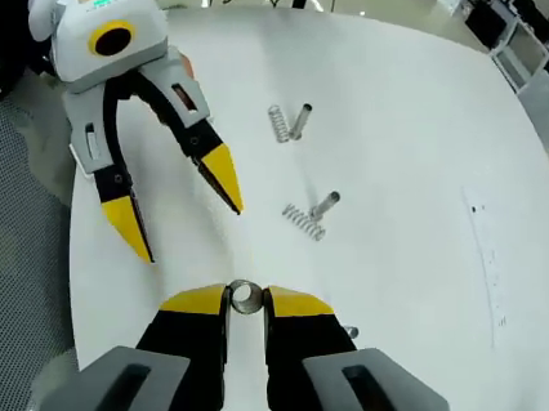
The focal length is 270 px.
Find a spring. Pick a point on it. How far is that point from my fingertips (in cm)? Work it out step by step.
Where the fingertips would meet: at (250, 293), depth ≈ 12.5 cm
Spring: at (298, 218), depth ≈ 29.9 cm
Ahead = object depth − fingertip depth = 29.9 − 12.5 = 17.4 cm
Right of the fingertips ≈ 5.9 cm
Down from the fingertips ≈ -0.6 cm
Total distance = √(ahead² + right² + down²) = √(17.4² + 5.9² + (-0.6)²) = 18.4 cm
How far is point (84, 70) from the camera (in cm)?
13.9
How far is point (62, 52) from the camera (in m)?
0.12
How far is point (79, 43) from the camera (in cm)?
11.7
